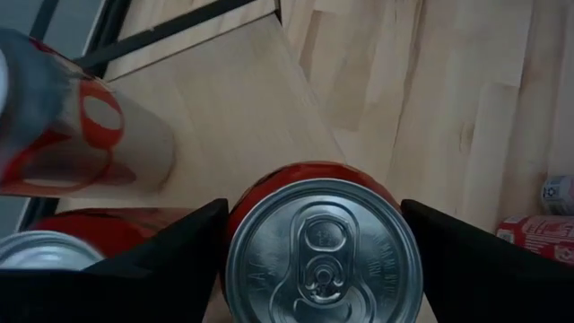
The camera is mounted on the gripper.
Hey, is the can at 324,261 within 0.6 inches of your fingertips right now? True or false? -> False.
